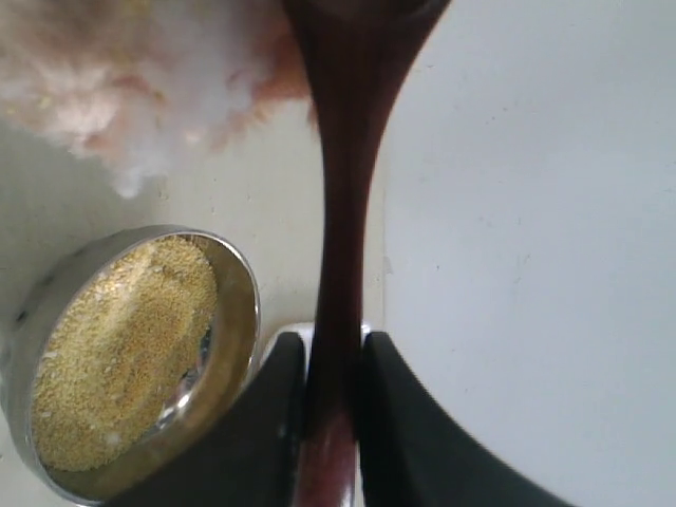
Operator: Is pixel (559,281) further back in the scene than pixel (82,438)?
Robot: Yes
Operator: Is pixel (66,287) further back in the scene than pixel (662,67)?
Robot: No
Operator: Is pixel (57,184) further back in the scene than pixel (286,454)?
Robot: Yes
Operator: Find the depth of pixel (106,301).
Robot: 9.7 in
